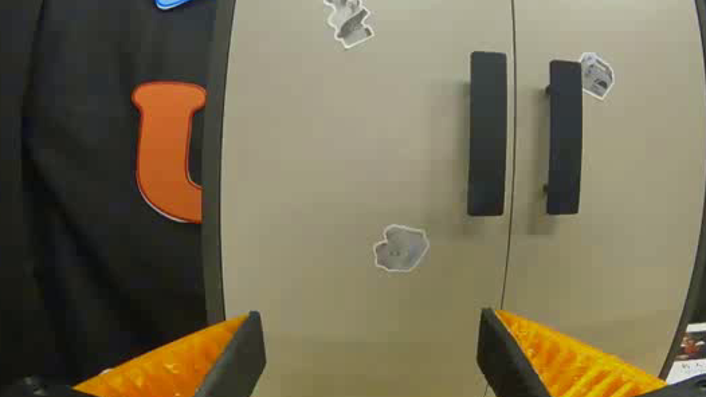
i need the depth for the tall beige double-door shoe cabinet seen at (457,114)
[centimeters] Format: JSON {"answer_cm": 32}
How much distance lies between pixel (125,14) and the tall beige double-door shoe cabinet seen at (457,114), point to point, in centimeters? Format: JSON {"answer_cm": 66}
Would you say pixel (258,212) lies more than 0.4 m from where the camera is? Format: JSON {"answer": false}
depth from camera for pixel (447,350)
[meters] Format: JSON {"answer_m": 0.36}
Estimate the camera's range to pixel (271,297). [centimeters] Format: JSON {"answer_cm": 34}
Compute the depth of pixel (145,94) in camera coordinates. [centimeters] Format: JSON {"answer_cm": 67}
